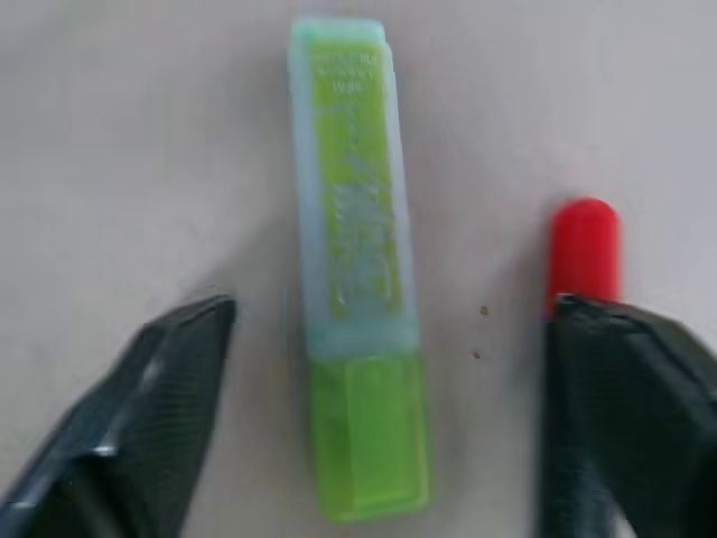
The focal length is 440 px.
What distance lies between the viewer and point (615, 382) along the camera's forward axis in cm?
7.2

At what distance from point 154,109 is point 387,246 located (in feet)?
0.20

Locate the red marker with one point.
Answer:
(583, 240)

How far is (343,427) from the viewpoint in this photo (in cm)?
8.9

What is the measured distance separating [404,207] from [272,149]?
0.03 meters

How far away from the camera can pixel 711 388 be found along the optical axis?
0.06 metres

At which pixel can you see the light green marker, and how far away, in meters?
[359, 269], 0.094 meters

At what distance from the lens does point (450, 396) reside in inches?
4.08

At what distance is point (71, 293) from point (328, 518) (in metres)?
0.07

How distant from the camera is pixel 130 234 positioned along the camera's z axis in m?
0.10

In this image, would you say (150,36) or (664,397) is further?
(150,36)

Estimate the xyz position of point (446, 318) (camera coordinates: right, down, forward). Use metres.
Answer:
(0.023, 0.012, 0.106)

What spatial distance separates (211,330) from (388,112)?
0.06 m

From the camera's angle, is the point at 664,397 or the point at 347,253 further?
the point at 347,253

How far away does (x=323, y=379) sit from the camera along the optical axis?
0.09 metres

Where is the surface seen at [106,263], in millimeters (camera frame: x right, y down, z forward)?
(-53, -1, 95)

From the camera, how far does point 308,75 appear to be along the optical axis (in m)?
0.10

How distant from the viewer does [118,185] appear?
0.10 meters
